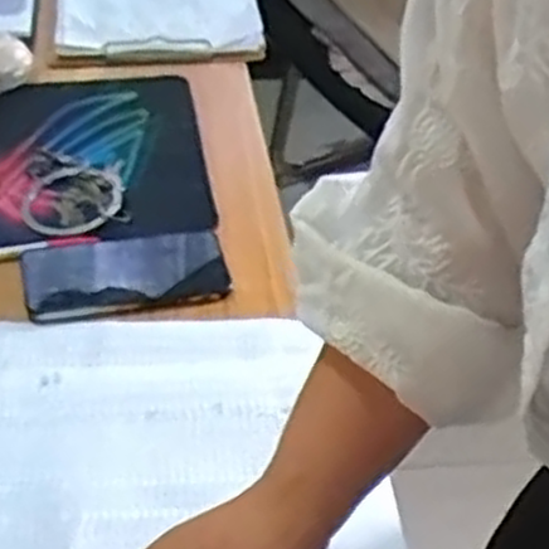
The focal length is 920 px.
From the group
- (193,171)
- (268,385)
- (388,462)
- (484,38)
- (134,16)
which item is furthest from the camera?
(134,16)

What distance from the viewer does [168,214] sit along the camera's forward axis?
80.5cm

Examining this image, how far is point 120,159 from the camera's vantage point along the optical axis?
0.866 m

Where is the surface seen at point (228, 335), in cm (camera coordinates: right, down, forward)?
(-3.5, 4.7, 70.8)

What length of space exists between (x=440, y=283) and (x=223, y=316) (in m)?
0.336

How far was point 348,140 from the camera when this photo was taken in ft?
7.237

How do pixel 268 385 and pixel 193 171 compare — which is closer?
pixel 268 385

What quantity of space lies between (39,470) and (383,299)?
31.6 cm

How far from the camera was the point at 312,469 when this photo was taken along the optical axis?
423mm

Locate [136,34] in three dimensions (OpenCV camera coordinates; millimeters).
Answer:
(-150, -255, 1031)

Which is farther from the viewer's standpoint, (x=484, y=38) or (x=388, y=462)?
(x=388, y=462)

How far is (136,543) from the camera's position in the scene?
1.875 ft

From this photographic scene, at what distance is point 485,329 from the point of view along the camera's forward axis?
40.8 centimetres

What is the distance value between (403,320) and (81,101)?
60.7cm

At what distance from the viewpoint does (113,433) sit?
2.082ft

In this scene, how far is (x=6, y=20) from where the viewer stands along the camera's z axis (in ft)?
3.315

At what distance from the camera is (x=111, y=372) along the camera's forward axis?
675mm

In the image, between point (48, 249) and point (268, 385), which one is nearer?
point (268, 385)

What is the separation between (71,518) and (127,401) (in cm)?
10.4

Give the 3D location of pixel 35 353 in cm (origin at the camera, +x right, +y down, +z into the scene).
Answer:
(-17.7, 5.8, 67.8)

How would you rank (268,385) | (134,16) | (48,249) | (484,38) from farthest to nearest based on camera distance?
(134,16), (48,249), (268,385), (484,38)

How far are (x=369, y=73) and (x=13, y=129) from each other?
0.877 m

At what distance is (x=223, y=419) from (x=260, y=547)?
0.243m
